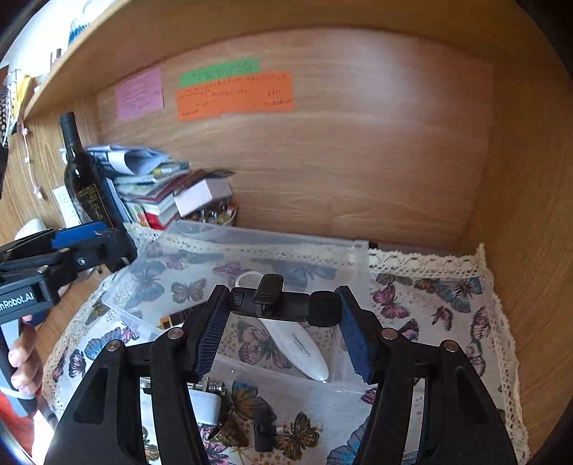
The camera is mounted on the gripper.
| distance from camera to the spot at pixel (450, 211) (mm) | 289 |
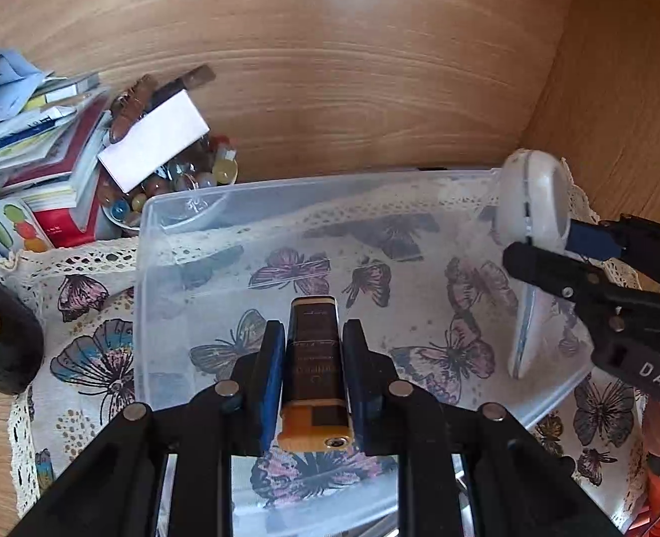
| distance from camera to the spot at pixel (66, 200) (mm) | 126 |
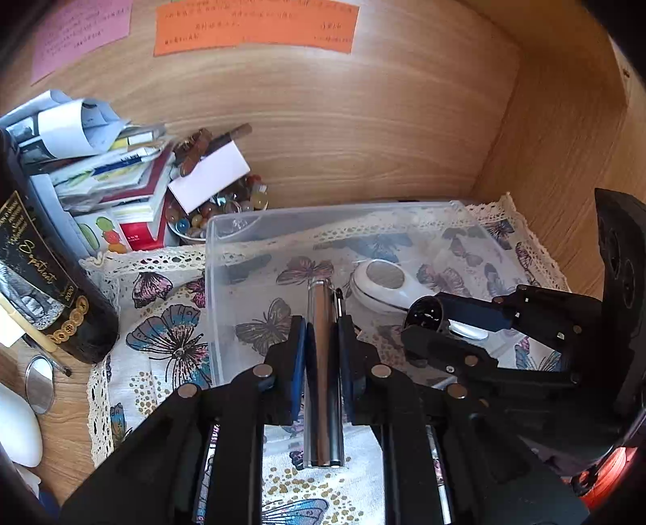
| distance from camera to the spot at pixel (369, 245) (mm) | 278 |
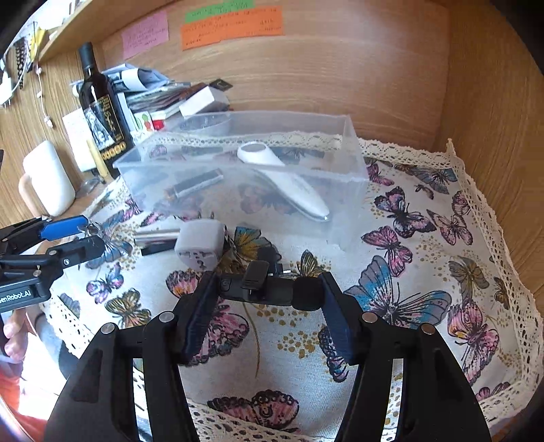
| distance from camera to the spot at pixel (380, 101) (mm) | 295 |
